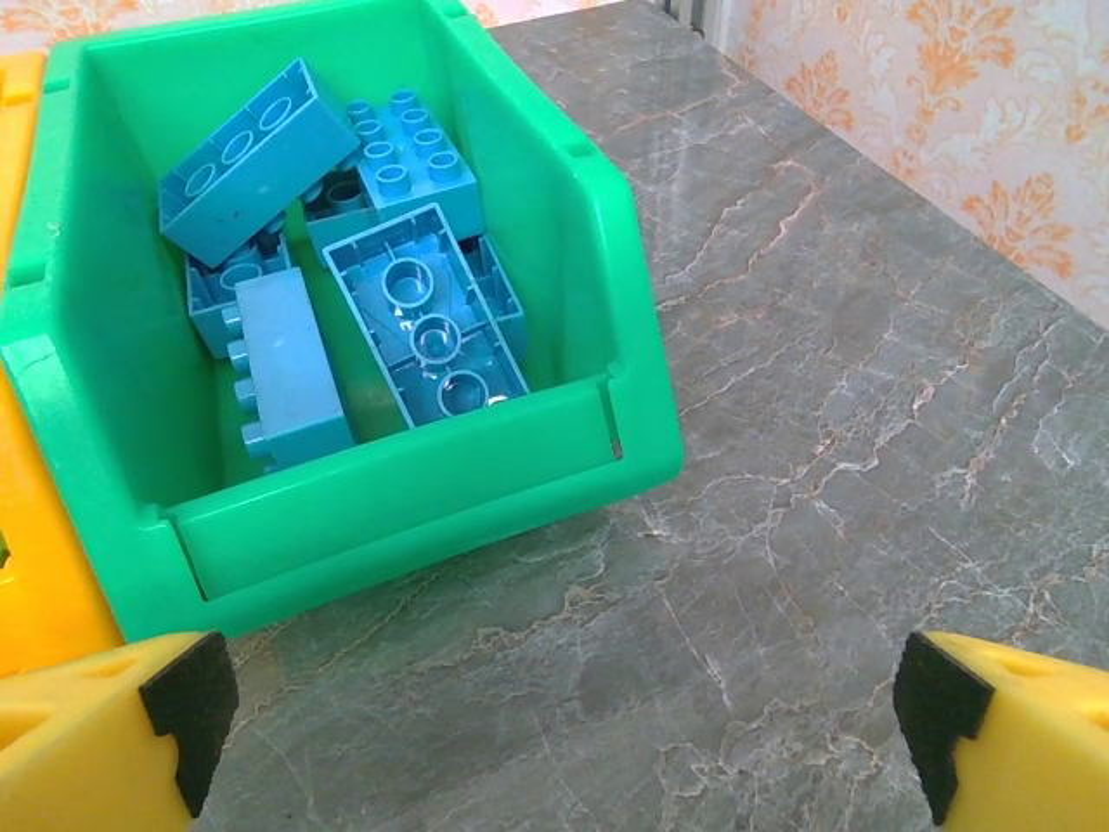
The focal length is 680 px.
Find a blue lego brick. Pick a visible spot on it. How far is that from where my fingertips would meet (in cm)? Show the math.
Where the fingertips would meet: at (564, 665), depth ≈ 9.3 cm
Blue lego brick: at (267, 160), depth ≈ 19.8 cm
Ahead = object depth - fingertip depth = 19.8 - 9.3 = 10.5 cm
Right of the fingertips ≈ -8.7 cm
Down from the fingertips ≈ -10.9 cm
Distance = √(ahead² + right² + down²) = √(10.5² + (-8.7)² + (-10.9)²) = 17.5 cm
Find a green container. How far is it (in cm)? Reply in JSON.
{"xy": [198, 541], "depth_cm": 12.9}
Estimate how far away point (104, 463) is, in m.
0.122
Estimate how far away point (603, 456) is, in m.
0.150
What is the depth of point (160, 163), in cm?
22.0
